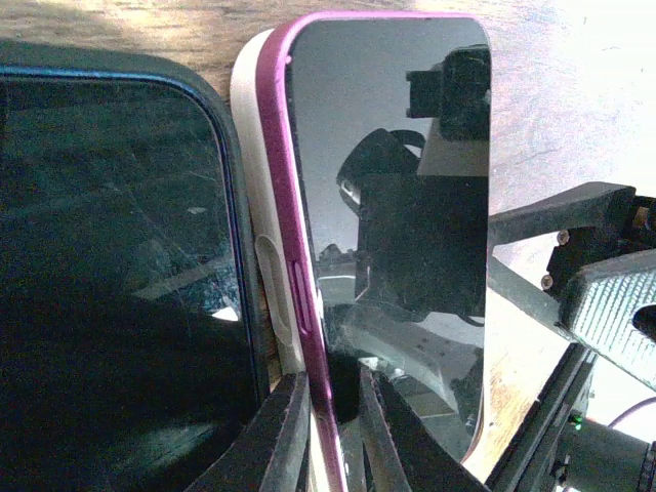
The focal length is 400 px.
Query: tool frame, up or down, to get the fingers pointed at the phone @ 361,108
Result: The gripper should go up.
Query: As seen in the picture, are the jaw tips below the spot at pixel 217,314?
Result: Yes.
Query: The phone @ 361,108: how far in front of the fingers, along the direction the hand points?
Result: Roughly 1.7 cm ahead of the tips.
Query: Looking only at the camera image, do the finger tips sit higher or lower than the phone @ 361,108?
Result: The finger tips are lower in the camera image.
